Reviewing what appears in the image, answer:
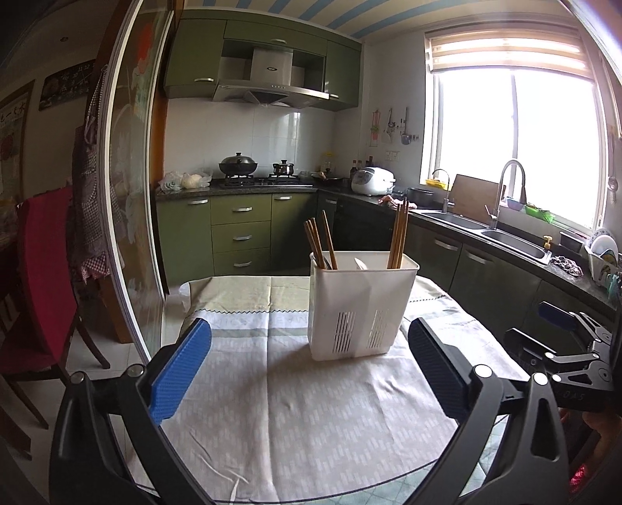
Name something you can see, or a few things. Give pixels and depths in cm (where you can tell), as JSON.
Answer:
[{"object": "red chair", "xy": [42, 272]}, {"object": "range hood", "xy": [272, 77], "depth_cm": 159.5}, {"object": "bright window", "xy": [516, 143]}, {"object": "white rice cooker", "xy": [371, 180], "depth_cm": 159.7}, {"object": "white slotted utensil holder", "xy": [360, 307], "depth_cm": 30.3}, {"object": "counter", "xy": [311, 420], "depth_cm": 24.0}]

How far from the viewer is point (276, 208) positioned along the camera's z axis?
5.951 ft

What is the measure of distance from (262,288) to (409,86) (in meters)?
1.982

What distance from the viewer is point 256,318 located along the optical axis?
0.427m

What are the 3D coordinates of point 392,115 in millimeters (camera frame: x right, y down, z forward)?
(719, -1201, 1731)

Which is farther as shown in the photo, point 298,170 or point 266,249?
point 298,170

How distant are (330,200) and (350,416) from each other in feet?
5.388

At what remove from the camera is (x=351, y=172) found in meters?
2.095

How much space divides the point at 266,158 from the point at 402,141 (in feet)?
4.130

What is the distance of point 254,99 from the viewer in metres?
1.722

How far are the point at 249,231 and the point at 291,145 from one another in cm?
104.9

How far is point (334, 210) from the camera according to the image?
68.41 inches

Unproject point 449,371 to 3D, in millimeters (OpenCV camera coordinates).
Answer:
(51, 43, 69)

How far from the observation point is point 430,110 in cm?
144.8

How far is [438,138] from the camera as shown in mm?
1521

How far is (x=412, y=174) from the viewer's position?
66.53 inches

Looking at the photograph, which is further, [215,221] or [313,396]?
[215,221]

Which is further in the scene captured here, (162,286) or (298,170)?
(298,170)
